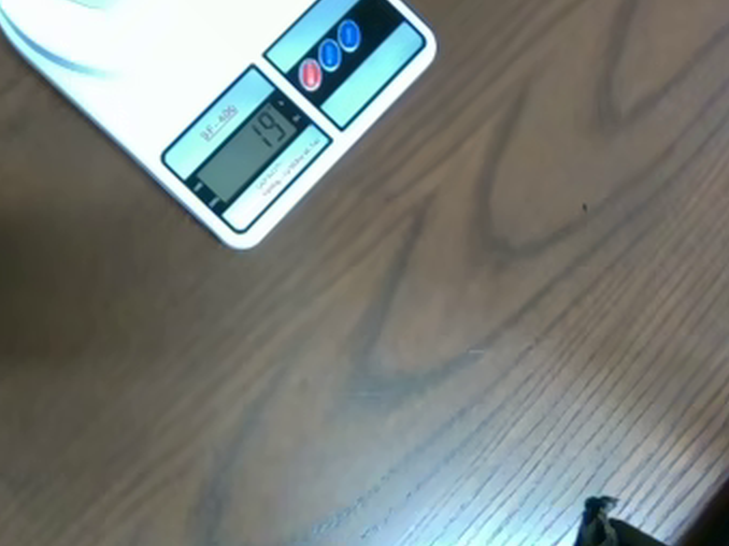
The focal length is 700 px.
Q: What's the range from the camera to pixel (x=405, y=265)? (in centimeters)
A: 36 centimeters, roughly.
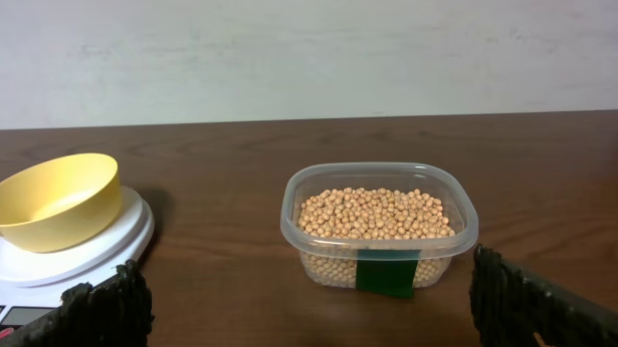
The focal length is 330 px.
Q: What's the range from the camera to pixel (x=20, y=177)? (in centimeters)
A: 33 centimeters, roughly.
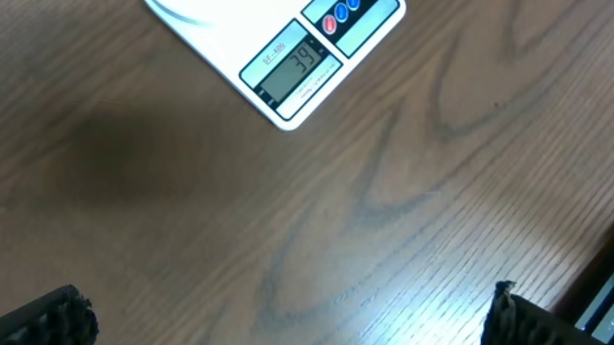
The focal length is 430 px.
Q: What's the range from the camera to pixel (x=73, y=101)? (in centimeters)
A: 35 centimeters, roughly.
